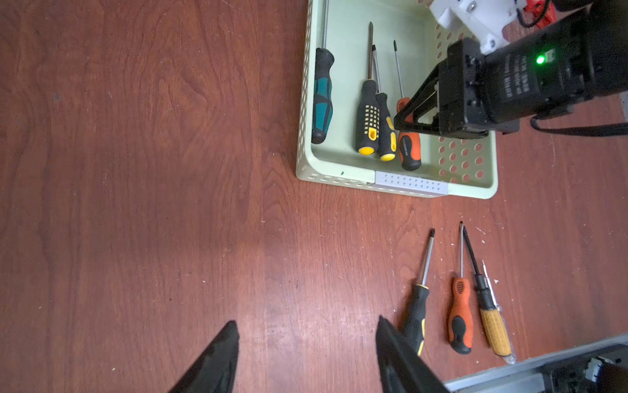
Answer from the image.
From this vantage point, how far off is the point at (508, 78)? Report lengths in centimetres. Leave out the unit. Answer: 17.8
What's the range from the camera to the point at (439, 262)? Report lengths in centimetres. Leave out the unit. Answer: 29.9
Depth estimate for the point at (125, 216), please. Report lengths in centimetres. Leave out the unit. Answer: 21.4
